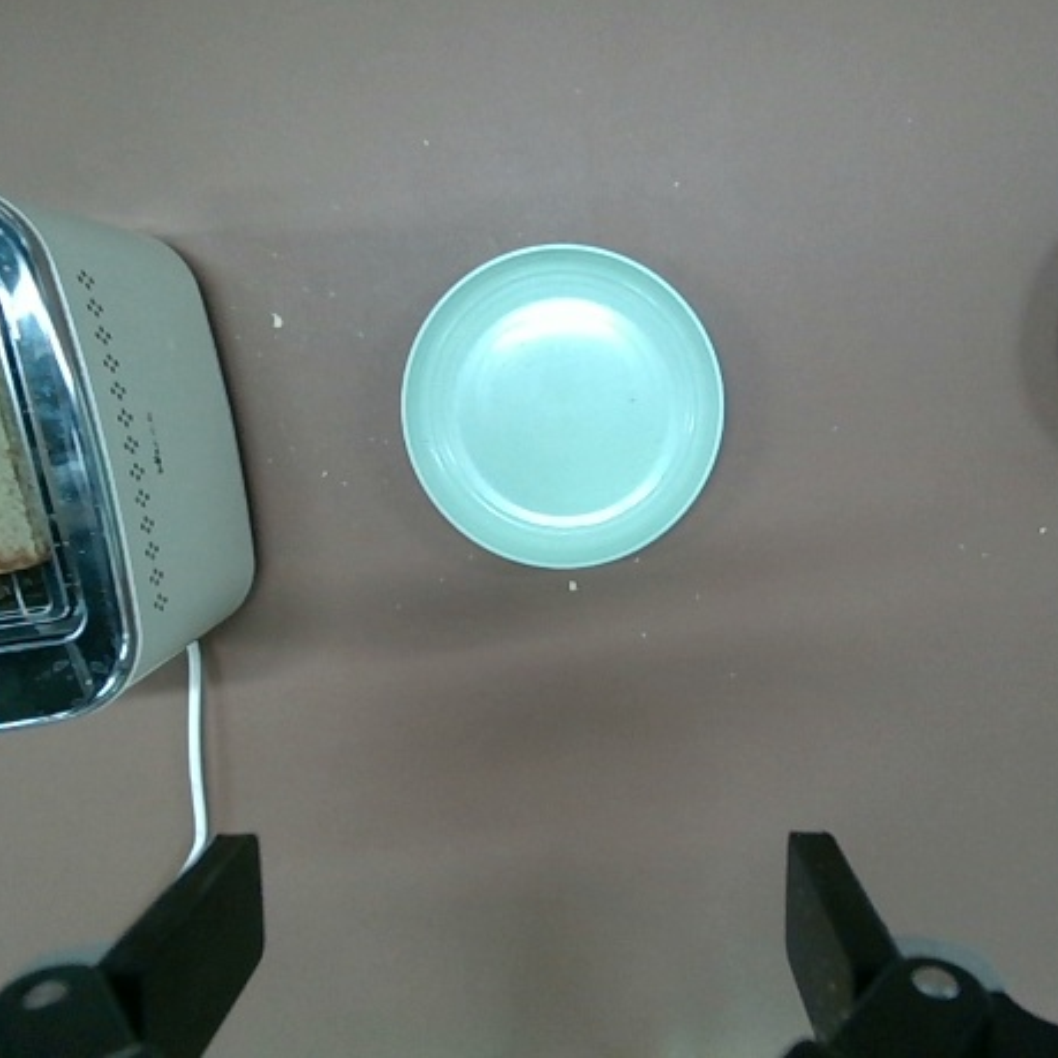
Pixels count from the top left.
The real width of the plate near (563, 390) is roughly 8 in.
